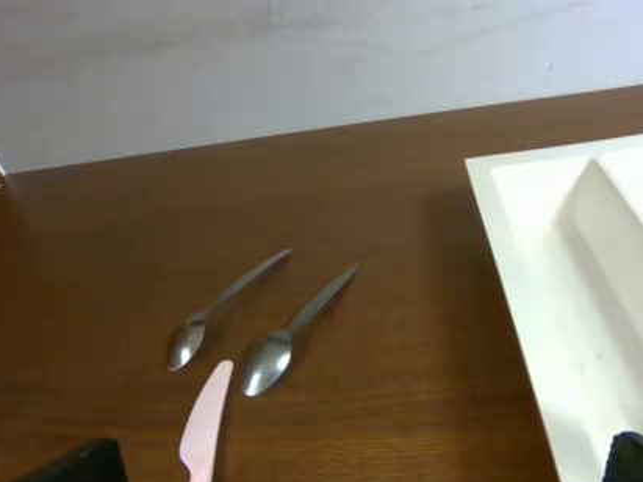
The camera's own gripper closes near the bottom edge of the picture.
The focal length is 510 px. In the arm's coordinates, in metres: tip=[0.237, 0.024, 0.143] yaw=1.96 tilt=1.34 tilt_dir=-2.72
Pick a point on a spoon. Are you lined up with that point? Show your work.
Spoon: pixel (268, 365)
Where the gripper would land if it went straight down: below the image
Gap right in the image ~ -0.088 m
Gap up in the image ~ 0.163 m
Image right, in the arm's axes = (cos(yaw), sin(yaw)) = (cos(1.96), sin(1.96)) = (-0.379, 0.925)
Image up, in the arm's axes = (-sin(yaw), cos(yaw)) = (-0.925, -0.379)
Move = gap right * image right + gap up * image up = -0.088 * (-0.379, 0.925) + 0.163 * (-0.925, -0.379) = (-0.117, -0.143) m
Target = tip + move = (0.237, 0.024) + (-0.117, -0.143) = (0.120, -0.119) m
Distance to move = sqrt((-0.117)**2 + (-0.143)**2) = 0.185 m
Lined up (within 0.02 m)? 0.185 >= 0.02, so no
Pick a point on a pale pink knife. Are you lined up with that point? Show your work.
Pale pink knife: pixel (199, 443)
Where the gripper would land if it went straight down: below the image
Gap right in the image ~ -0.121 m
Gap up in the image ~ 0.112 m
Image right, in the arm's axes = (cos(yaw), sin(yaw)) = (cos(1.96), sin(1.96)) = (-0.379, 0.925)
Image up, in the arm's axes = (-sin(yaw), cos(yaw)) = (-0.925, -0.379)
Move = gap right * image right + gap up * image up = -0.121 * (-0.379, 0.925) + 0.112 * (-0.925, -0.379) = (-0.058, -0.154) m
Target = tip + move = (0.237, 0.024) + (-0.058, -0.154) = (0.179, -0.130) m
Distance to move = sqrt((-0.058)**2 + (-0.154)**2) = 0.165 m
Lined up (within 0.02 m)? 0.165 >= 0.02, so no
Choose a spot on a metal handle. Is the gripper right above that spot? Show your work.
Metal handle: pixel (327, 294)
Where the gripper would land if it went straight down: below the image
Gap right in the image ~ -0.054 m
Gap up in the image ~ 0.230 m
Image right, in the arm's axes = (cos(yaw), sin(yaw)) = (cos(1.96), sin(1.96)) = (-0.379, 0.925)
Image up, in the arm's axes = (-sin(yaw), cos(yaw)) = (-0.925, -0.379)
Move = gap right * image right + gap up * image up = -0.054 * (-0.379, 0.925) + 0.230 * (-0.925, -0.379) = (-0.192, -0.137) m
Target = tip + move = (0.237, 0.024) + (-0.192, -0.137) = (0.045, -0.113) m
Distance to move = sqrt((-0.192)**2 + (-0.137)**2) = 0.236 m
Lined up (within 0.02 m)? 0.236 >= 0.02, so no
